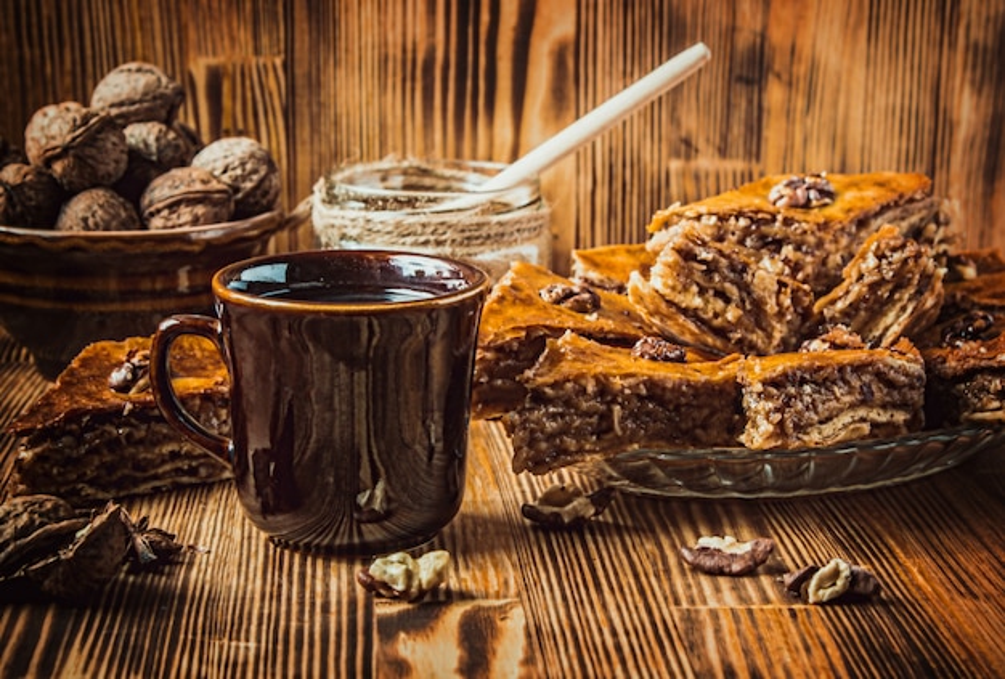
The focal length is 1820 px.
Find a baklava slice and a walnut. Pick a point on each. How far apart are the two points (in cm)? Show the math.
Baklava slice: pixel (813, 217), depth ≈ 61.4 cm
Walnut: pixel (76, 145), depth ≈ 64.7 cm
Difference across the image ≈ 25.8 cm
Depth difference = 64.7 - 61.4 = 3.3 cm
Distance = sqrt(difference across the image^2 + depth difference^2) = sqrt(25.8^2 + 3.3^2) = 26.0 cm
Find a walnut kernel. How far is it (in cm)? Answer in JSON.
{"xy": [405, 575], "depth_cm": 51.2}
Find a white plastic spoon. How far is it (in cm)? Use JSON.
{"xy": [591, 122], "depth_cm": 66.1}
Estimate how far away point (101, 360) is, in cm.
59.9
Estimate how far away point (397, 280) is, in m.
0.54
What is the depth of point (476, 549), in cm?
54.2
